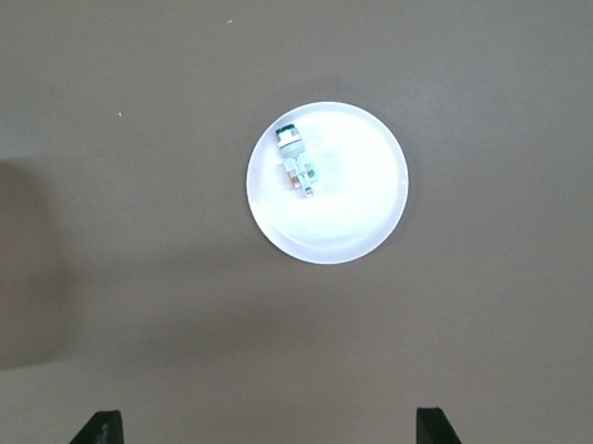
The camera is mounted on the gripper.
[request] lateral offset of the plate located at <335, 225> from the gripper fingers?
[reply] right by 5.3cm
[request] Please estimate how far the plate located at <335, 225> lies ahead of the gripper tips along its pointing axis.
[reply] around 43.0cm
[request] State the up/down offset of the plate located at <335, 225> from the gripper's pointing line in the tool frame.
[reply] up by 2.4cm
